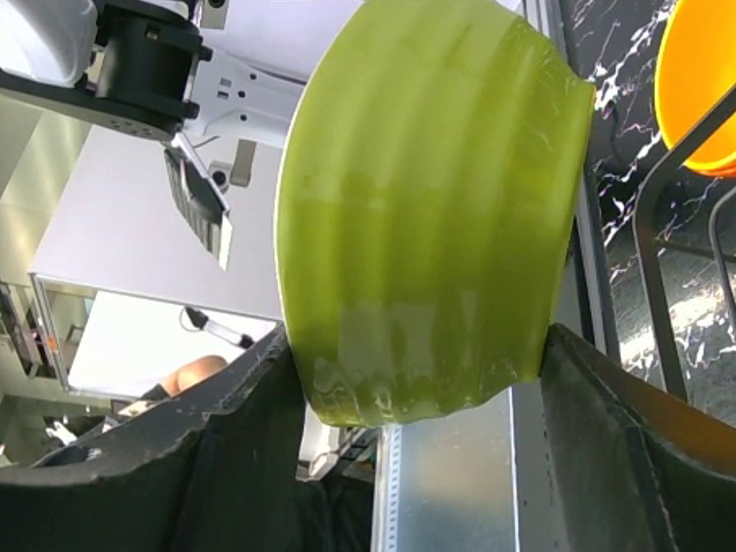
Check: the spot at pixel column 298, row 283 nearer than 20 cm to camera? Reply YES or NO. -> YES
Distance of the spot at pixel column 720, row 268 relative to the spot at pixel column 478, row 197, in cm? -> It comes to 21.0 cm.
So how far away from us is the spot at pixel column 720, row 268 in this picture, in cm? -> The camera is 26.9 cm from the spot at pixel column 720, row 268.
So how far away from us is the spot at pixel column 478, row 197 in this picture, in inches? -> I'd estimate 4.4 in.
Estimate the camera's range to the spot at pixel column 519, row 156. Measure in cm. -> About 11.3 cm.
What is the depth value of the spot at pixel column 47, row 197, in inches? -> Around 164.2 in.
